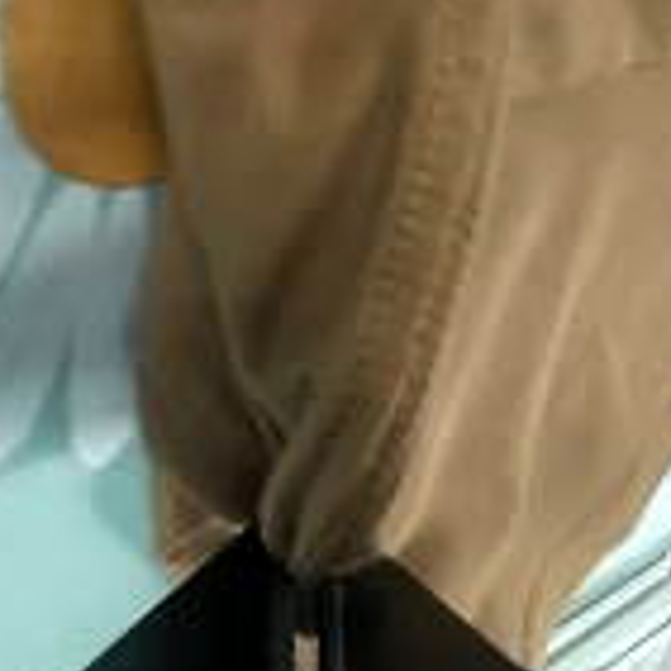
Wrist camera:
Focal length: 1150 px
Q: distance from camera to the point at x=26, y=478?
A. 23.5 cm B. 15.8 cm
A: B
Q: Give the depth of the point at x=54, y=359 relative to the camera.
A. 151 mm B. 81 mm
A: A
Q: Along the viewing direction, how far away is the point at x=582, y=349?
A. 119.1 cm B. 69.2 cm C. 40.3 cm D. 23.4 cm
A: D
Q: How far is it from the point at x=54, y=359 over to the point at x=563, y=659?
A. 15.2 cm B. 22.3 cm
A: B
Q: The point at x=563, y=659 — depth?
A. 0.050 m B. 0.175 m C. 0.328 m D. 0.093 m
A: C
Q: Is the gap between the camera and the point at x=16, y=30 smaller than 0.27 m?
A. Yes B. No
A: A
